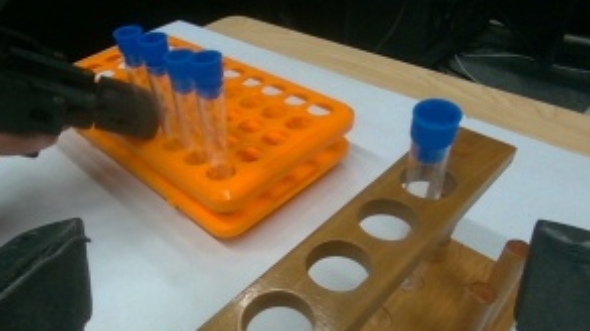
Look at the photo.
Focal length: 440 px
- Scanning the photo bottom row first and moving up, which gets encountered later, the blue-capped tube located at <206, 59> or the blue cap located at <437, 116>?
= the blue-capped tube
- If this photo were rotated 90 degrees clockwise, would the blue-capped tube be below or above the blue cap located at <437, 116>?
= above
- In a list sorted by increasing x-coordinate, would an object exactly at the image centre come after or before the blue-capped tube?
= after
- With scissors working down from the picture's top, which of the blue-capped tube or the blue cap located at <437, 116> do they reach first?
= the blue-capped tube
